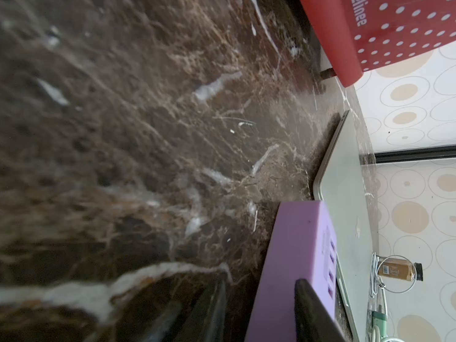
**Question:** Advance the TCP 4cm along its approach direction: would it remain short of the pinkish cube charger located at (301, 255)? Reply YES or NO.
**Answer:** NO

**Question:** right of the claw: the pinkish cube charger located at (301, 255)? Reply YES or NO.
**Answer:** YES

